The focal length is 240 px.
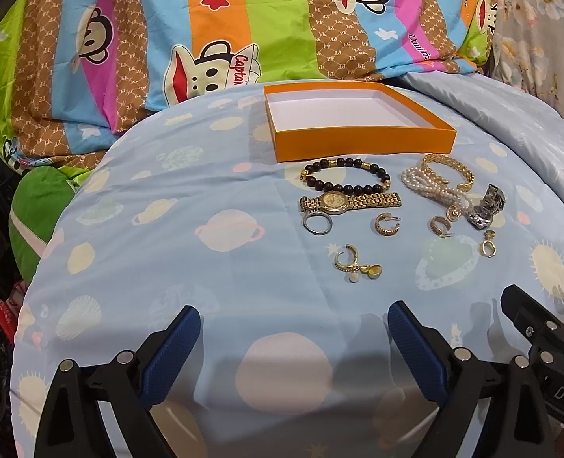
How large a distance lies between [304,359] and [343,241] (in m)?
0.080

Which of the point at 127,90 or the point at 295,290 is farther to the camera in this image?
the point at 127,90

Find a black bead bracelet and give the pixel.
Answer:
(345, 174)

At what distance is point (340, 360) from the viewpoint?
0.345 ft

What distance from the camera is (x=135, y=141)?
31.9cm

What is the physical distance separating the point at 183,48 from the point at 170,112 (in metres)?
0.153

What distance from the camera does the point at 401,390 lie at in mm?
89

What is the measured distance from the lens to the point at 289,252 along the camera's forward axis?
154mm

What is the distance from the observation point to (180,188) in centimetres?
21.3

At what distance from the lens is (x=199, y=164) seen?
0.240 m

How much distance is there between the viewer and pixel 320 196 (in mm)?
183

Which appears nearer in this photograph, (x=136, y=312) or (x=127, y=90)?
(x=136, y=312)

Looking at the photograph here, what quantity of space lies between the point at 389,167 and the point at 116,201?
0.919 feet

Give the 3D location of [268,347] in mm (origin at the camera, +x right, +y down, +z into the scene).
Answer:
(-7, 60, 113)

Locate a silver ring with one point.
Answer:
(316, 223)

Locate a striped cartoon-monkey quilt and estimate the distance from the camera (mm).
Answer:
[229,39], 402 mm

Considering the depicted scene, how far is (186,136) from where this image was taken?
0.295 m

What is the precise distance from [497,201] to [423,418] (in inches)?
7.51

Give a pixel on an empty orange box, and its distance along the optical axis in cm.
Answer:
(365, 134), 20.8 cm

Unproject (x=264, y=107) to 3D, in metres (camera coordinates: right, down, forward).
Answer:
(-0.028, -0.188, 0.343)

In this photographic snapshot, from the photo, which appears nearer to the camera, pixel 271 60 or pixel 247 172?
pixel 247 172

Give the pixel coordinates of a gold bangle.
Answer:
(447,171)

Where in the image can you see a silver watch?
[487,212]
